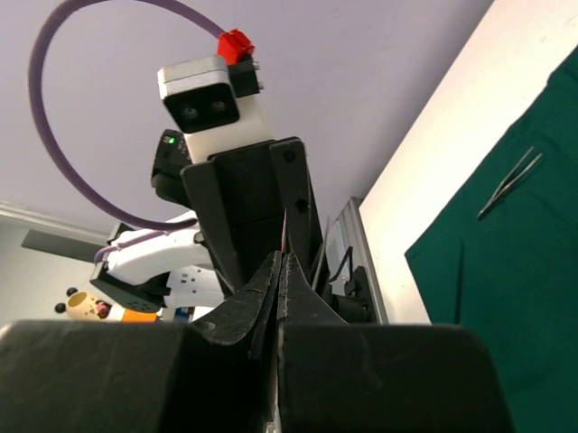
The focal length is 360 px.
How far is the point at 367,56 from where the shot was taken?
629 mm

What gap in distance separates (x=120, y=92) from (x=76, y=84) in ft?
0.260

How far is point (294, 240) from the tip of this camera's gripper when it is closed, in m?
0.068

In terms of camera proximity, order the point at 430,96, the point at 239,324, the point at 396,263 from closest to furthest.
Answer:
1. the point at 239,324
2. the point at 396,263
3. the point at 430,96

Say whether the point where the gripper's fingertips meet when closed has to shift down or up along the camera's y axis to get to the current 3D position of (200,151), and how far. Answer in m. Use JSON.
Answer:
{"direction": "up", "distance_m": 0.061}

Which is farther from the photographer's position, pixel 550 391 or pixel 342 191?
pixel 342 191

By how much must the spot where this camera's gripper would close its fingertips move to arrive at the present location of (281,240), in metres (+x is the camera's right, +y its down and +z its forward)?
(-0.004, -0.002, 0.084)

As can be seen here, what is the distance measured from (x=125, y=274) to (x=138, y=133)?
36.5cm

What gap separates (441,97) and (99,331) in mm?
658

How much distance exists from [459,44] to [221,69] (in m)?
0.564

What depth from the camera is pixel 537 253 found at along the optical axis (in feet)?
1.160

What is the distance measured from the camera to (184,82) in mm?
205

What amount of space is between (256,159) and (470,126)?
400mm

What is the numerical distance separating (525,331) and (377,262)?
1.026 feet

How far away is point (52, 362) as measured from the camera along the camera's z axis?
0.032 m

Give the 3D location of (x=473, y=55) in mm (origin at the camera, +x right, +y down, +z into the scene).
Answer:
(274, -246, 542)

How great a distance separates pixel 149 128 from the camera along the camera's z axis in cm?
71.2

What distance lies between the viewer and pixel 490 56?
0.504 metres

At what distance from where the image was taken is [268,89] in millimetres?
667

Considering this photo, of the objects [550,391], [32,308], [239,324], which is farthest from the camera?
[32,308]

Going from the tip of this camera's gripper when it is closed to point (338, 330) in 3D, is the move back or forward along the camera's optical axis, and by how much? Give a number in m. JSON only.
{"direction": "back", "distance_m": 0.116}

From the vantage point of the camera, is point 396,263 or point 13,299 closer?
point 396,263

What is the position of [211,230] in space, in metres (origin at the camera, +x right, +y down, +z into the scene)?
(-0.052, 0.010, 0.220)

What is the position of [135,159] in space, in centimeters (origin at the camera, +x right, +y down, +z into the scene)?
(-34.2, -11.9, 75.7)

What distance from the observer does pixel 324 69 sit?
2.110ft

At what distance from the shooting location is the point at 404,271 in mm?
562

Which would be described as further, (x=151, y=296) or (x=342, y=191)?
(x=342, y=191)
